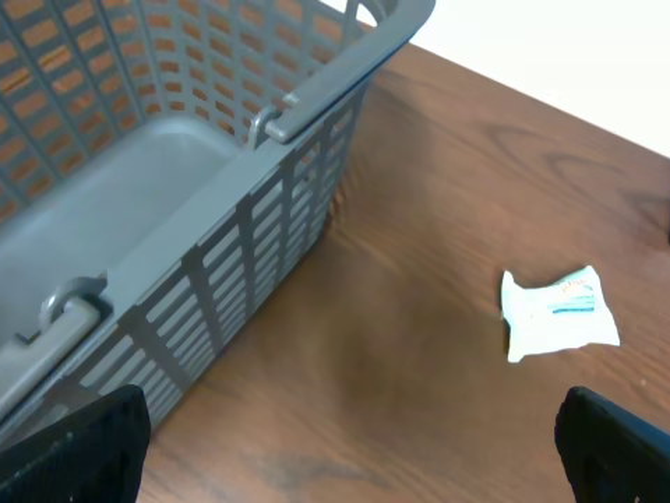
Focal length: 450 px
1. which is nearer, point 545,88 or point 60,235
point 60,235
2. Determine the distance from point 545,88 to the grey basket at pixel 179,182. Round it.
approximately 49 cm
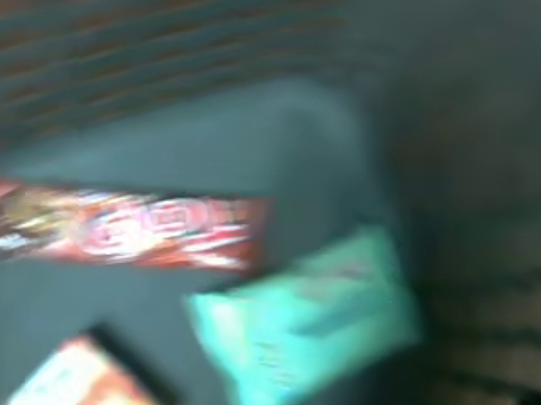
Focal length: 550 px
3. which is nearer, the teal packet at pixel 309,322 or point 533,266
point 533,266
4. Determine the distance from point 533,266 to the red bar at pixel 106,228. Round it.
approximately 24 cm
